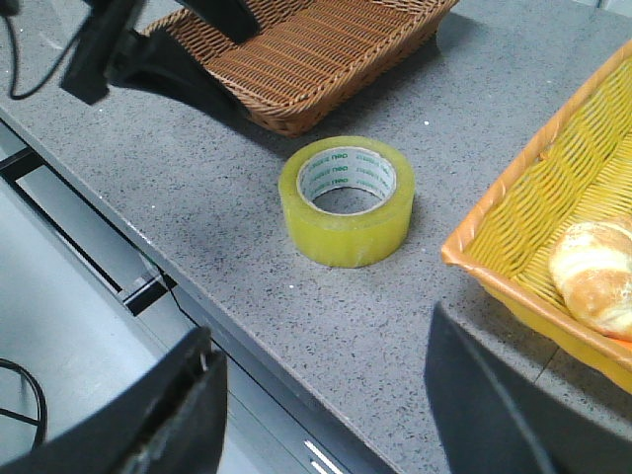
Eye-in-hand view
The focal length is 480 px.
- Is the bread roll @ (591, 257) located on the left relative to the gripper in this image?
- No.
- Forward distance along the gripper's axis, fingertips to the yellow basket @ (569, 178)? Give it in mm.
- 300 mm.
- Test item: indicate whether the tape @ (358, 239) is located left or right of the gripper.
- Right.
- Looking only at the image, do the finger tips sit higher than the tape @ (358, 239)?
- No.
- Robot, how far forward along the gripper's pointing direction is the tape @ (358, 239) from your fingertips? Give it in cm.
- 24.3 cm.
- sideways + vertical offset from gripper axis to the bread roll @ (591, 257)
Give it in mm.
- Right 175 mm, down 59 mm.
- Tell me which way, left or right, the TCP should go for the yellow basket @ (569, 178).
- Right.
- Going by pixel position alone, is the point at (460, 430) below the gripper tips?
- Yes.
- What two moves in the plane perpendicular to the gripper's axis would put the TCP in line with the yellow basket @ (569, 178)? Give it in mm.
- Right 208 mm, down 35 mm.
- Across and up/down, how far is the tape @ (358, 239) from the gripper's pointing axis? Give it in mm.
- Right 30 mm, down 68 mm.
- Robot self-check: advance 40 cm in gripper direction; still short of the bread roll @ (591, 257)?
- No.
